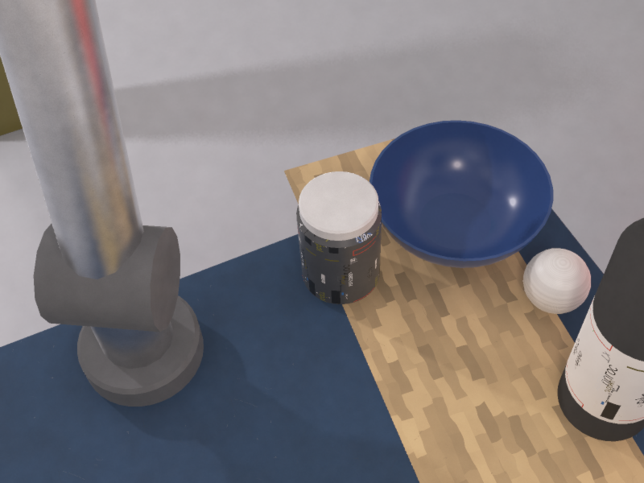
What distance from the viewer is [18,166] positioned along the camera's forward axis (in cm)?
192.8

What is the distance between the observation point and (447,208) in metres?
0.952

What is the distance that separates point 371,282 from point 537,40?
144.3 centimetres

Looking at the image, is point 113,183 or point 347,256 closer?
point 113,183

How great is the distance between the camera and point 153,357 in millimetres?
810

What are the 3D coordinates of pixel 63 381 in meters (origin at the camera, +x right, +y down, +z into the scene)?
(-0.260, 0.141, 0.846)

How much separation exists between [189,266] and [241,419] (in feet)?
3.135

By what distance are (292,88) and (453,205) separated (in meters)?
1.162

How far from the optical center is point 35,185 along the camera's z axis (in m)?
1.891

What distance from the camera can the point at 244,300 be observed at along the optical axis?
89.5 centimetres

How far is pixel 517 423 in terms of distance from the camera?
80.0cm

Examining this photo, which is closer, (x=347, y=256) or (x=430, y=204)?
(x=347, y=256)

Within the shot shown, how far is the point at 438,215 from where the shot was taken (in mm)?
946

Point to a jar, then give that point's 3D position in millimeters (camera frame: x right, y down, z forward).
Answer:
(340, 237), at (17, -4, 789)

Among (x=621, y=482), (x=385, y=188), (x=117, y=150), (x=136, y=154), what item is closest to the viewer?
(x=117, y=150)

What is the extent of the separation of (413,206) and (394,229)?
5.7cm

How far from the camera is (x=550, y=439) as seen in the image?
78.9 centimetres

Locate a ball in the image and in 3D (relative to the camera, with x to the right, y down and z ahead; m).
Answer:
(557, 281), at (0.231, 0.039, 0.821)

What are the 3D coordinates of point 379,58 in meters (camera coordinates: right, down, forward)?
(0.144, -0.458, 2.096)
